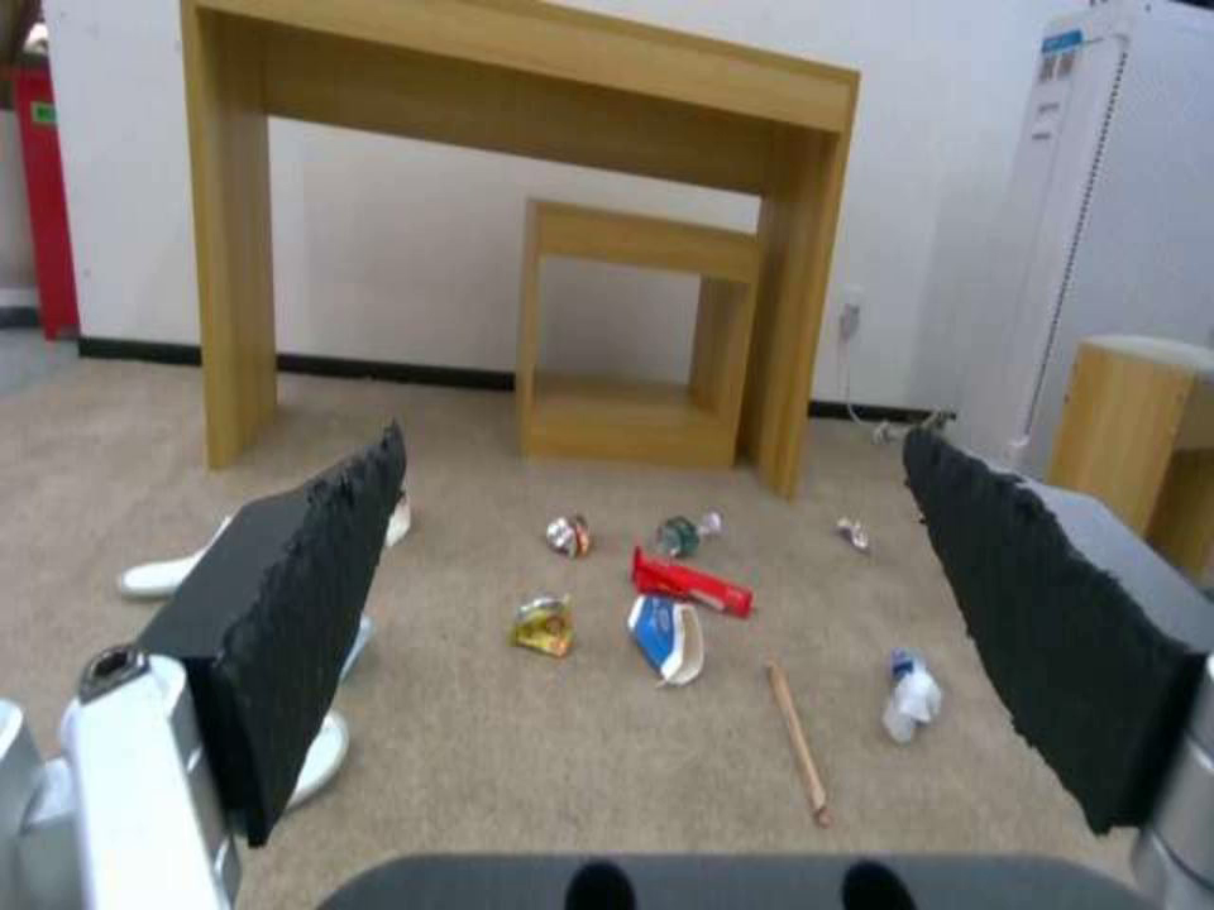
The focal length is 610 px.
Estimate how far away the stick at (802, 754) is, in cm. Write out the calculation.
True size ≈ 22.4 cm
Edges: (772, 663), (826, 826)
Size in the image = √((826 − 772)² + (826 − 663)²) = 172 px
Depth = focal length × true size / size in the image = 610 × 22.4 / 172 = 79.4 cm
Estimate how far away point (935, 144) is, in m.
2.040
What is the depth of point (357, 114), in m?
1.445
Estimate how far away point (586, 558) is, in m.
1.153
